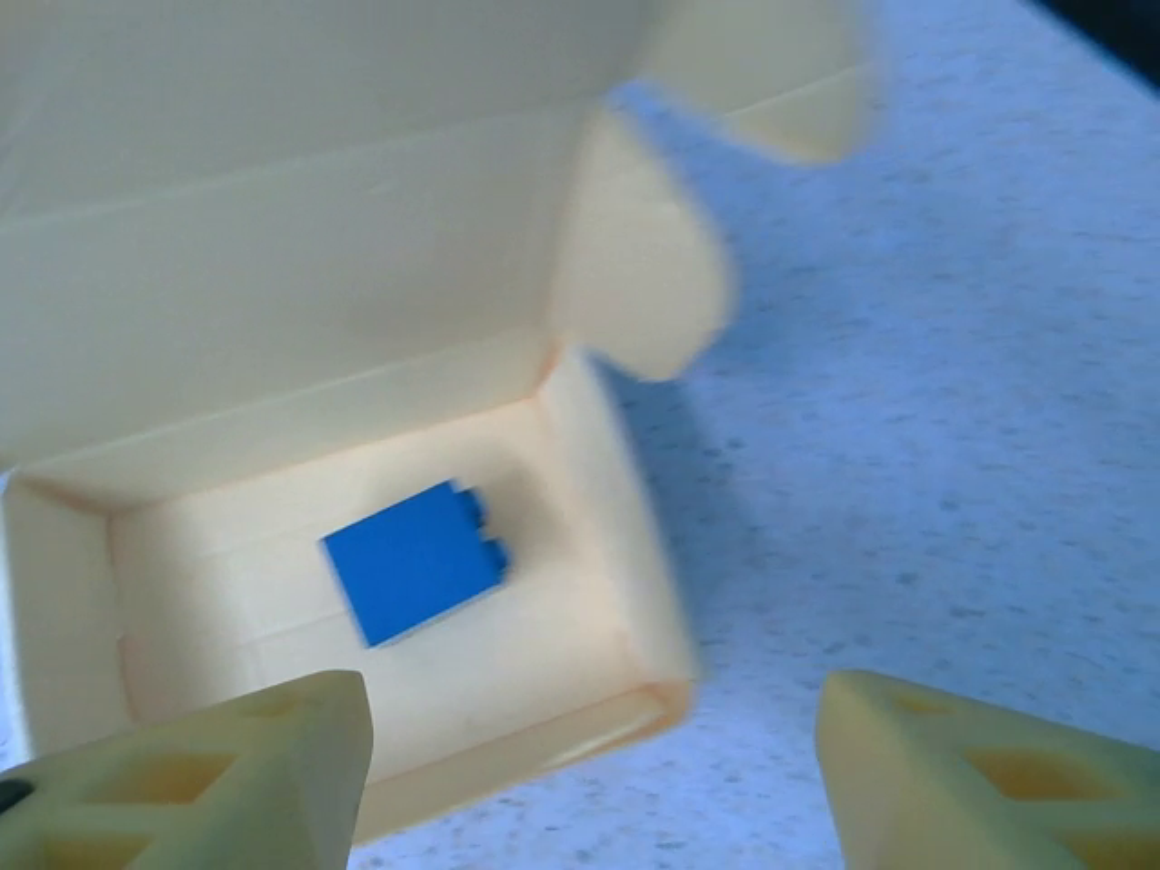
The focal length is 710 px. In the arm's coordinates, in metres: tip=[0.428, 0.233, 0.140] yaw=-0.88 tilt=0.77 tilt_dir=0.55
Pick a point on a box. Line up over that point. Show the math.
Box: at (319, 240)
Spot straight below the gripper: (536, 682)
Offset right in the image ≈ -0.046 m
Offset up in the image ≈ 0.077 m
Image right, in the arm's axes = (cos(yaw), sin(yaw)) = (cos(-0.88), sin(-0.88)) = (0.637, -0.771)
Image up, in the arm's axes = (-sin(yaw), cos(yaw)) = (0.771, 0.637)
Move = offset right × image right + offset up × image up = -0.046 × (0.637, -0.771) + 0.077 × (0.771, 0.637) = (0.030, 0.085) m
Goal = tip + move = (0.428, 0.233) + (0.030, 0.085) = (0.458, 0.318) m
Length of the move = √(0.030² + 0.085²) = 0.090 m
Lined up already (within 0.02 m)? 0.090 ≥ 0.02, so no
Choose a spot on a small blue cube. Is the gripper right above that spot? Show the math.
Small blue cube: at (417, 560)
Spot straight below the gripper: (536, 682)
Offset right in the image ≈ -0.034 m
Offset up in the image ≈ 0.032 m
Image right, in the arm's axes = (cos(yaw), sin(yaw)) = (cos(-0.88), sin(-0.88)) = (0.637, -0.771)
Image up, in the arm's axes = (-sin(yaw), cos(yaw)) = (0.771, 0.637)
Move = offset right × image right + offset up × image up = -0.034 × (0.637, -0.771) + 0.032 × (0.771, 0.637) = (0.003, 0.047) m
Goal = tip + move = (0.428, 0.233) + (0.003, 0.047) = (0.431, 0.280) m
Length of the move = √(0.003² + 0.047²) = 0.047 m
Lined up (within 0.02 m)? 0.047 ≥ 0.02, so no
